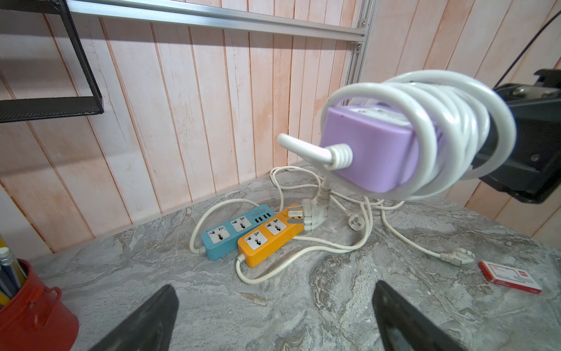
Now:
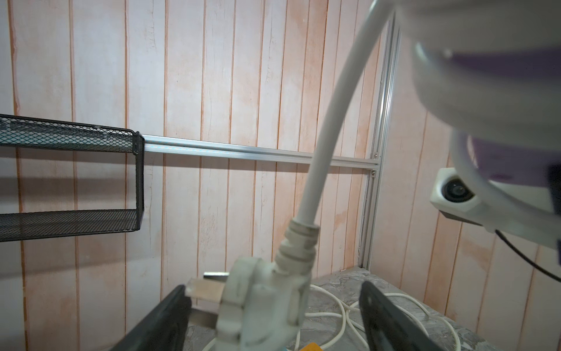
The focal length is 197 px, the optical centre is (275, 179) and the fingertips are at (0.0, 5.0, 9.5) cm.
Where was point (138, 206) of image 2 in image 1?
[93, 90]
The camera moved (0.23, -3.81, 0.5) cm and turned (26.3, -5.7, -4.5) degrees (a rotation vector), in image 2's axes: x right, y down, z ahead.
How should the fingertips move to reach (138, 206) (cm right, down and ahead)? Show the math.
Same point in image 1: (93, 90)
Lens distortion: small, but non-square pixels can throw off triangulation
Depth ≈ 27.0 cm
Right of the camera ≈ -18.8 cm
Down from the camera ≈ 3.4 cm
From the fingertips = (right, down, depth) - fingertips = (-18.8, 3.4, 27.0) - (0.0, 5.0, 9.5) = (-18.8, -1.6, 17.5) cm
Would the fingertips close on that exact spot? no
